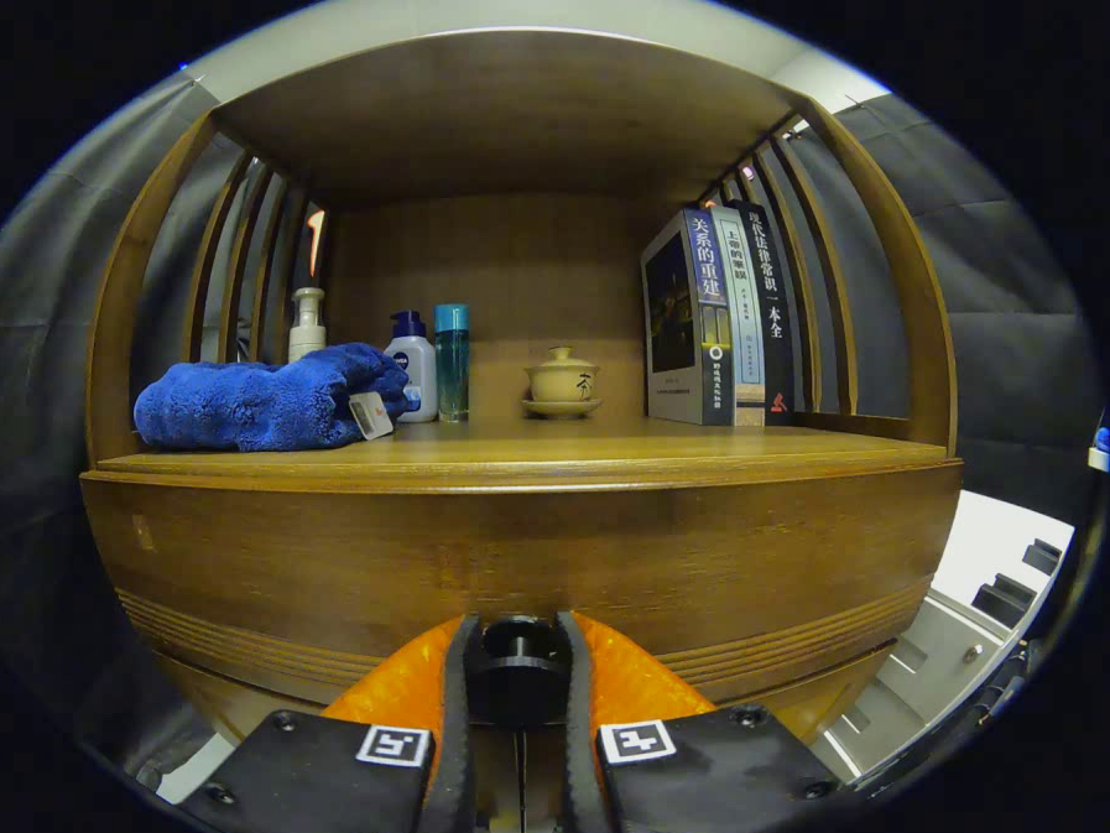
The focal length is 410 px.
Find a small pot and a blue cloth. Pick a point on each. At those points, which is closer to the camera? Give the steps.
Small pot: pixel (566, 375), depth ≈ 41.1 cm
Blue cloth: pixel (246, 406), depth ≈ 18.4 cm
Comparison: 18.4 < 41.1
Closer to the camera: blue cloth
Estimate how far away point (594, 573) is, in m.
0.150
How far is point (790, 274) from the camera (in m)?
0.289
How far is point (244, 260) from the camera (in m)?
0.281
